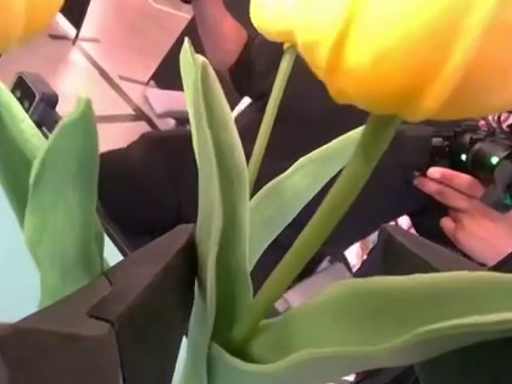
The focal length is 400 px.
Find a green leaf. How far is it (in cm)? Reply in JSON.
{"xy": [382, 321], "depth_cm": 7.6}
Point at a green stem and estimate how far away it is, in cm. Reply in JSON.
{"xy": [246, 329], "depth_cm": 8.9}
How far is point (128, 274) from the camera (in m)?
0.073
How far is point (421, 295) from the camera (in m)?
0.075
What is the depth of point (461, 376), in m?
0.070
